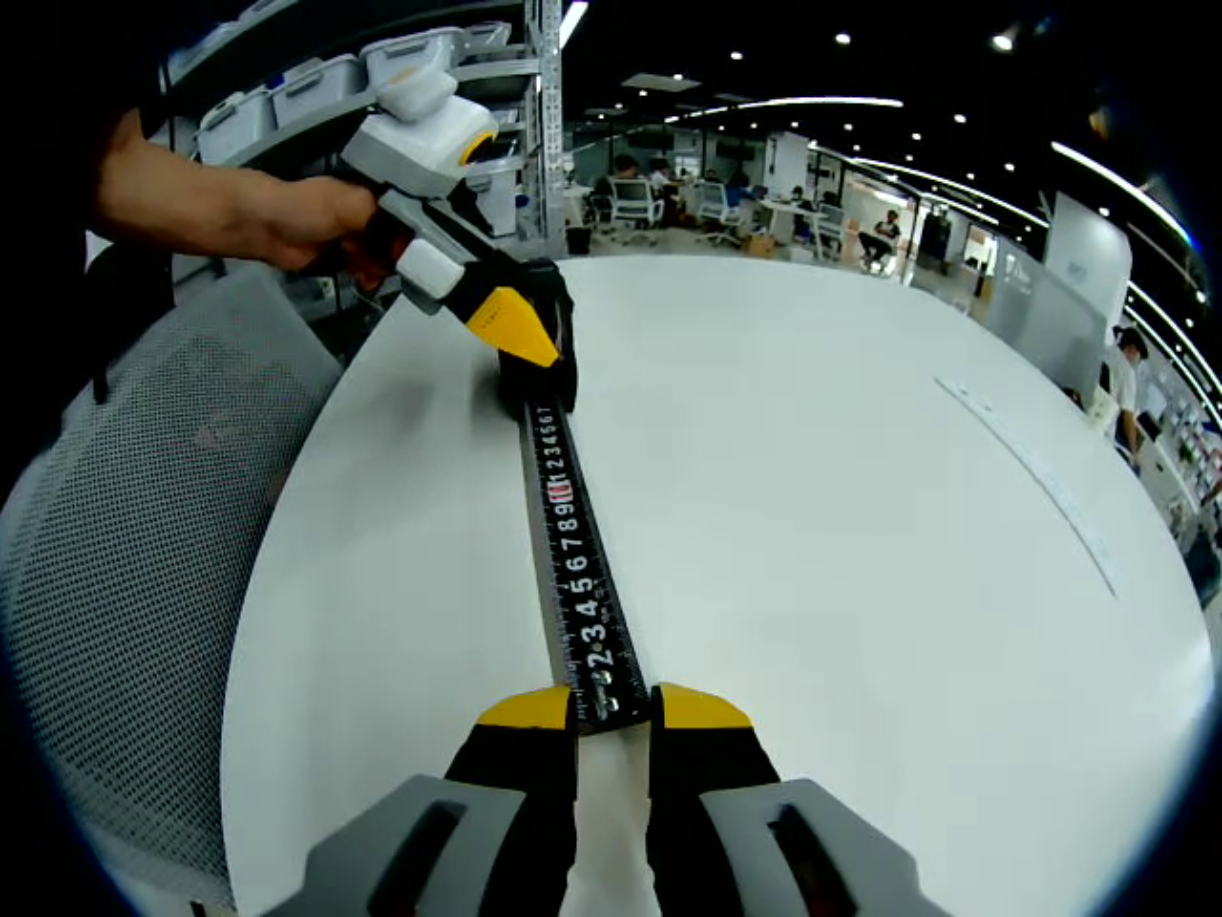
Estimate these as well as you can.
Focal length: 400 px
A grasp on the tape measure @ (604, 679) requires a jaw opening of about 0.023 m.
The range from the camera to the tape measure @ (604, 679) is 0.111 m.
